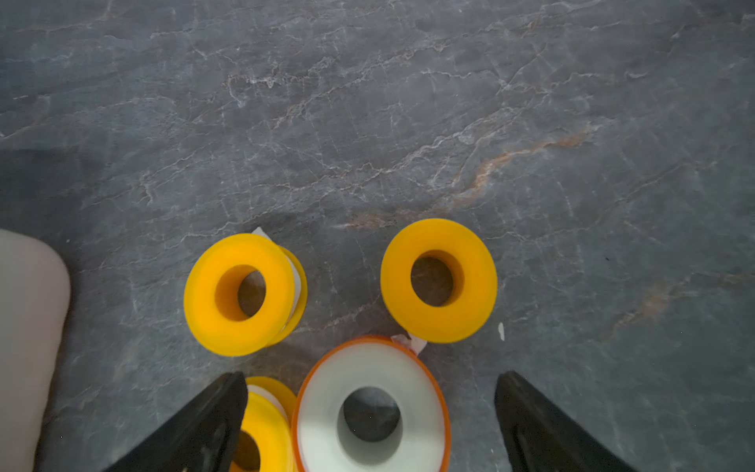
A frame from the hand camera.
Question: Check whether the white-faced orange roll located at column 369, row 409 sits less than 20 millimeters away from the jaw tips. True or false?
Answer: false

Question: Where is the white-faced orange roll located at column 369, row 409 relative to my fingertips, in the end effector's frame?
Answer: left by 1 millimeter; down by 56 millimeters; forward by 27 millimeters

